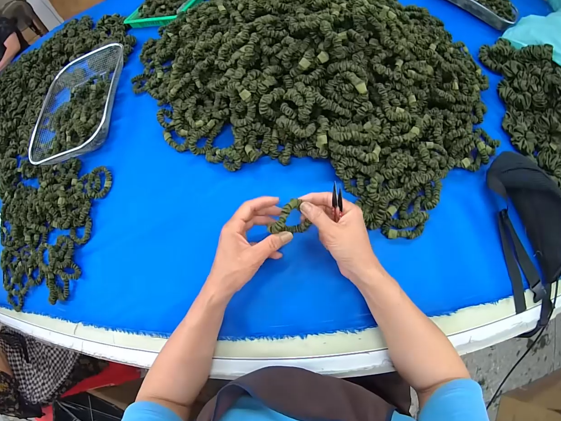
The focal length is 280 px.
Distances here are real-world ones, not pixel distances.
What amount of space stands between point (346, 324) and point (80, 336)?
48.9cm

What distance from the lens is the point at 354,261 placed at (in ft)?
1.072

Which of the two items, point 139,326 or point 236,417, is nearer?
point 236,417

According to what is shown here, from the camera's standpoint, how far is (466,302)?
1.179 ft

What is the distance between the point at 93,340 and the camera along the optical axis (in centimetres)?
39.6

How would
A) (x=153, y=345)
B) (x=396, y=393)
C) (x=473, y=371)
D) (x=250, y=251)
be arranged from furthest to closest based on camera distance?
(x=473, y=371)
(x=396, y=393)
(x=153, y=345)
(x=250, y=251)

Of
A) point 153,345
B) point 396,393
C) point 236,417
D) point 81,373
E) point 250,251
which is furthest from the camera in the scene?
point 81,373

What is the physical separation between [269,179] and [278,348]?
0.269 meters

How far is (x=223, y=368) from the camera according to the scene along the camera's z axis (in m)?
0.368

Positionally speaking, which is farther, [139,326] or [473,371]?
[473,371]

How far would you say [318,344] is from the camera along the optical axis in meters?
0.371

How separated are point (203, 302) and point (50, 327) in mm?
424

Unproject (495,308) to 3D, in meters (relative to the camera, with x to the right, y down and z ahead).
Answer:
(0.359, 0.163, 0.341)

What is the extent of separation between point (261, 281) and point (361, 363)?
7.80 inches

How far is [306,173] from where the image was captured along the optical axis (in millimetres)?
469

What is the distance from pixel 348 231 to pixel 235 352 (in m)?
0.241

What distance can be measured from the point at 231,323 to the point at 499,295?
1.481ft

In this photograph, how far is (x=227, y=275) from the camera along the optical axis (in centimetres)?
33.1

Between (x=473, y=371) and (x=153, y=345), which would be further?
(x=473, y=371)

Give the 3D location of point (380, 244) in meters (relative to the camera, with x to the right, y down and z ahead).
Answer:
(0.156, 0.052, 0.417)

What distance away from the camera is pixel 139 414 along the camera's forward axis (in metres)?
0.251

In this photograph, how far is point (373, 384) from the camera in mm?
459

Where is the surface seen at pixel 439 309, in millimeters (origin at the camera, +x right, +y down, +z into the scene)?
(248, 154, 365)
